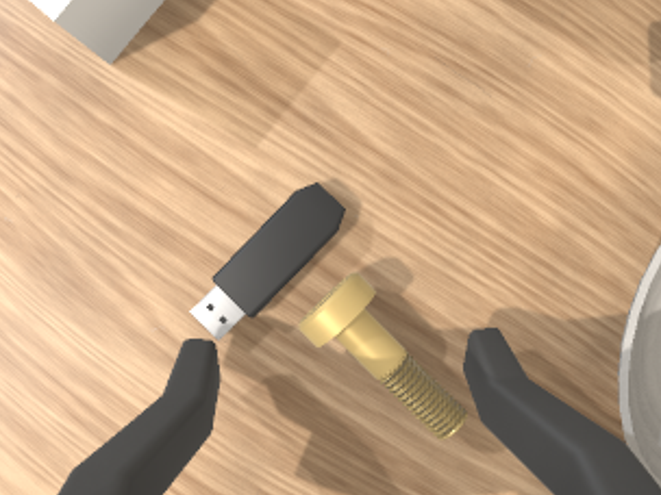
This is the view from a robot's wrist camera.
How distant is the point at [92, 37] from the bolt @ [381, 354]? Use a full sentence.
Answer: The distance of the bolt @ [381, 354] from the point at [92, 37] is about 12.3 cm.
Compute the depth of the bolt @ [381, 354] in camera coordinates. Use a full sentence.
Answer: The distance from the camera to the bolt @ [381, 354] is 15.3 cm.
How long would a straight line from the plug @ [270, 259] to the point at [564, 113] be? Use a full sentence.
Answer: The actual distance between the plug @ [270, 259] and the point at [564, 113] is close to 10.3 cm.
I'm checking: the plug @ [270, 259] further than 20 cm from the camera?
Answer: No.
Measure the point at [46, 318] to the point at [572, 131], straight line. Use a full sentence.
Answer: Between the point at [46, 318] and the point at [572, 131], the distance is 18.1 cm.
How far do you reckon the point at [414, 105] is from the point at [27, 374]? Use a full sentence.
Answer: Between the point at [414, 105] and the point at [27, 374], the distance is 15.5 cm.
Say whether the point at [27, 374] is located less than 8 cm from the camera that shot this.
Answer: No.
